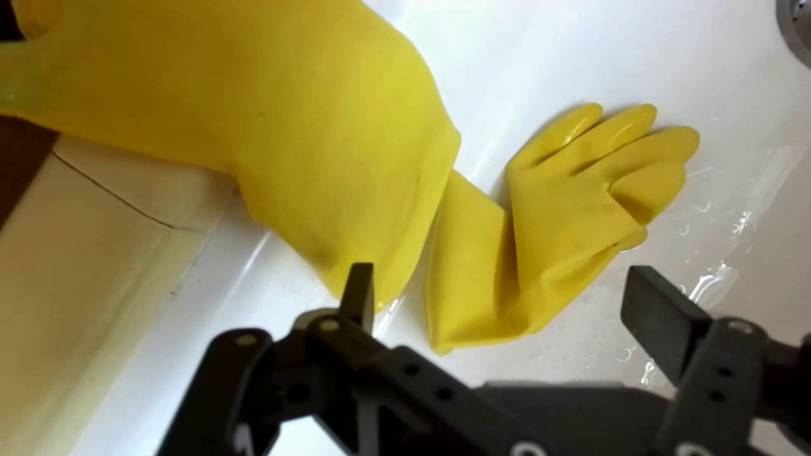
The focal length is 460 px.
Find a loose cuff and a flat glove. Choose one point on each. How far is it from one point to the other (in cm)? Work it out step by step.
Loose cuff: at (380, 215), depth: about 20.5 cm
Flat glove: at (551, 235), depth: about 30.0 cm
Difference in the image plane: about 10.5 cm
Depth difference = 30.0 - 20.5 = 9.5 cm
Total distance = sqrt(difference in the image plane^2 + depth difference^2) = sqrt(10.5^2 + 9.5^2) = 14.2 cm
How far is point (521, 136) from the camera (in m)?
0.33
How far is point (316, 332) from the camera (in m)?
0.11
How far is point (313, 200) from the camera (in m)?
0.17
